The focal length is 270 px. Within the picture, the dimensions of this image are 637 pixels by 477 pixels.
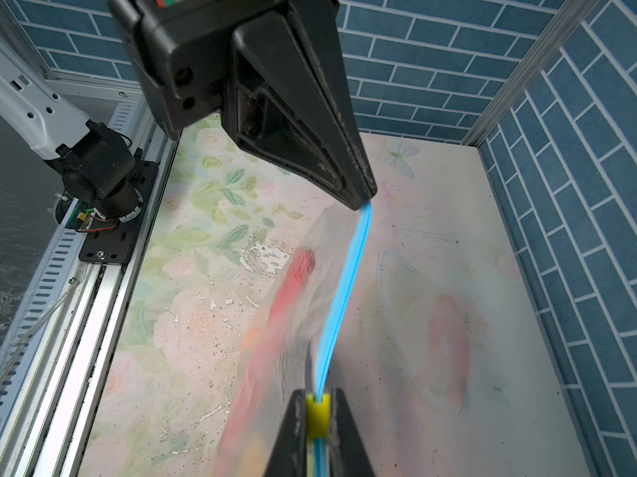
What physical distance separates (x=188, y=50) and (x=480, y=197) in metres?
0.68

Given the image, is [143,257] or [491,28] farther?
[491,28]

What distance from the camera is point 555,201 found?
0.53 m

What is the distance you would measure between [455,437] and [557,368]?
24.4cm

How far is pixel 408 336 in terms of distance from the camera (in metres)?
0.45

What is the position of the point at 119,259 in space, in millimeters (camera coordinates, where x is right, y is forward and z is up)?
(-314, 417, -32)

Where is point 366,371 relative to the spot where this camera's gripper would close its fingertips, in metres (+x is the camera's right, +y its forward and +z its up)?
(0.076, 0.319, -0.140)

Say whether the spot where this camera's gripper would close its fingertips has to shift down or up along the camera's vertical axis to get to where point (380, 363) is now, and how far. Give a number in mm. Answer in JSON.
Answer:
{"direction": "down", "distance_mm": 132}

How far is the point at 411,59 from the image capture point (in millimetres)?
581

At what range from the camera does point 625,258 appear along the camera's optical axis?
412mm

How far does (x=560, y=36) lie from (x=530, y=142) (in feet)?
0.58

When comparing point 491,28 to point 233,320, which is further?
point 491,28

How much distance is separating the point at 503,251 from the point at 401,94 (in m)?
0.40

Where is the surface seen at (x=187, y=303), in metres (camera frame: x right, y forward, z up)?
(-0.205, 0.413, -0.096)

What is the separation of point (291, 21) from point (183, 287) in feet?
1.36

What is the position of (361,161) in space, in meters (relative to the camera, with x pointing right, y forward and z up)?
(0.016, 0.102, 0.026)

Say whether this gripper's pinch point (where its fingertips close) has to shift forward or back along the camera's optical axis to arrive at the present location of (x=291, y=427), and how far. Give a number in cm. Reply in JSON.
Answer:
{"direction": "back", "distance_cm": 1.9}

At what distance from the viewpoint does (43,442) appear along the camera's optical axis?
315 millimetres

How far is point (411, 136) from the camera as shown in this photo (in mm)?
745

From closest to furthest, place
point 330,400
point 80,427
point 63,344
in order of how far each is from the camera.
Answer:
point 330,400 → point 80,427 → point 63,344

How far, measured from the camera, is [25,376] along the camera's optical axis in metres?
0.34

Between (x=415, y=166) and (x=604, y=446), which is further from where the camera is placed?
(x=415, y=166)

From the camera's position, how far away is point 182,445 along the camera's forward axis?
332mm

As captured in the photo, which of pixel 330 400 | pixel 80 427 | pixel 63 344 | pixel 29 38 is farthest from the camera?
pixel 29 38

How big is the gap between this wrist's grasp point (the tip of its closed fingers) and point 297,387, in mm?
40

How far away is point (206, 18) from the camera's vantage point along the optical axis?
81 mm
